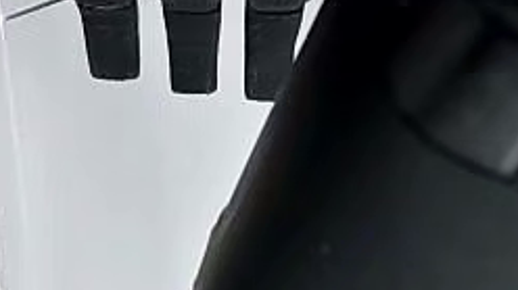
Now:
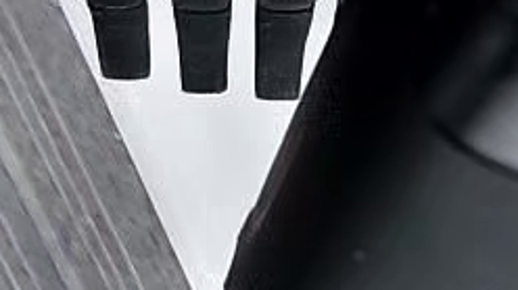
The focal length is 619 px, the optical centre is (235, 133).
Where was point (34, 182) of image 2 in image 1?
out of view
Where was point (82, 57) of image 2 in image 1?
out of view
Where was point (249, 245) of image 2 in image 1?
on the gripper
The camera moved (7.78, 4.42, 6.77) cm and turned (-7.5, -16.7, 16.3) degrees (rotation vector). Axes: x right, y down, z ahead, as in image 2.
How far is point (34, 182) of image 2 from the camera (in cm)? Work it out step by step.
In image 1: out of view, so can't triangulate
Estimated depth ≈ 58.7 cm
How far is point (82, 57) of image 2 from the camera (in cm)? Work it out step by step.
In image 1: out of view, so can't triangulate
Estimated depth ≈ 61.1 cm
